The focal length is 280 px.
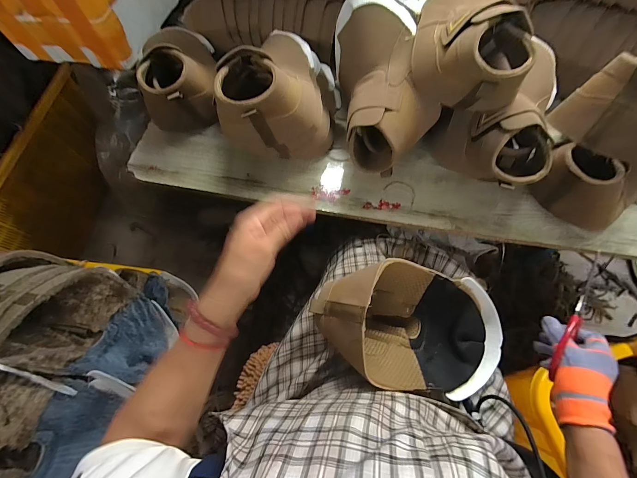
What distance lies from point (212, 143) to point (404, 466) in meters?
0.605

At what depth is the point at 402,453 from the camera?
8.39 inches

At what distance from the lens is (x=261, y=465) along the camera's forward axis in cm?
21.1

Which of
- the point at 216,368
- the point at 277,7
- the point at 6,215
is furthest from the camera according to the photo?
the point at 6,215

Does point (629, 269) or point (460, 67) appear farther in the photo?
point (629, 269)

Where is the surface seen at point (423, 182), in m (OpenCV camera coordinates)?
(0.203, -0.110, 0.549)

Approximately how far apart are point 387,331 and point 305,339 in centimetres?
13.0

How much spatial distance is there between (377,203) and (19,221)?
111.2cm

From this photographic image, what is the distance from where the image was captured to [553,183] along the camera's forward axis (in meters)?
0.481

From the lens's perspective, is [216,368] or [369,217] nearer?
[216,368]

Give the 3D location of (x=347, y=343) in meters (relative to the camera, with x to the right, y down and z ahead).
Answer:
(0.037, 0.132, 0.359)

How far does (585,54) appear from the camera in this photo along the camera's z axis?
52.5cm

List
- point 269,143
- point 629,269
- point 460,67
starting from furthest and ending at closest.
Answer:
point 629,269
point 269,143
point 460,67

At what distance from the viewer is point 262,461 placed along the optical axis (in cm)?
21.5

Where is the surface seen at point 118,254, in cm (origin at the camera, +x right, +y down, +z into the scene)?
(-80.6, 6.4, 114.6)

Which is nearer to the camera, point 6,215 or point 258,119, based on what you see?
point 258,119

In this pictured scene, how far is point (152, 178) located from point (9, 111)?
74.1 cm

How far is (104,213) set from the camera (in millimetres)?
1201

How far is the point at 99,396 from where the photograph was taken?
40.1 cm

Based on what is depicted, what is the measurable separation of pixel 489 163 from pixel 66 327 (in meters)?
0.720

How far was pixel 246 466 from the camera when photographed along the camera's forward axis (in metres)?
0.222

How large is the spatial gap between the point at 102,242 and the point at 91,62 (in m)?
0.832

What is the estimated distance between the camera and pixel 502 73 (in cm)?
33.9
